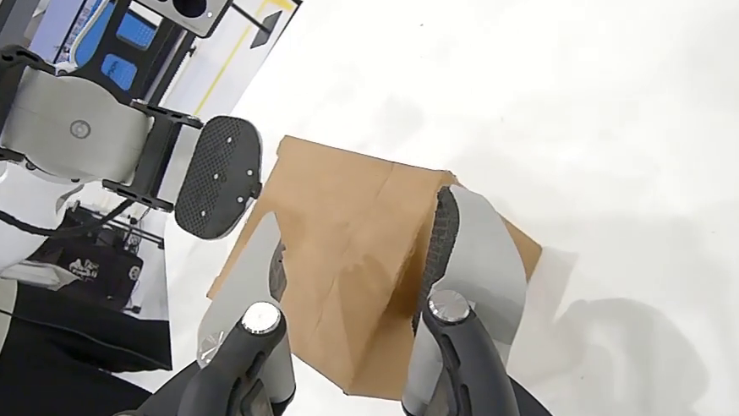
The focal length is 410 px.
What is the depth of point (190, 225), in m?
0.183
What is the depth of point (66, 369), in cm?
79.4
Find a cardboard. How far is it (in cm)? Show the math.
Position in the image: (353, 218)
Opposite edges: (301, 358), (355, 153)
Apparent span = √((355 − 301)² + (358 − 153)²) = 212 px
Real span ≈ 7.6 cm
Depth = focal length × real span / apparent span = 410 × 7.6 / 212 = 14.7 cm
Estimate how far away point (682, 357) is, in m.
0.130
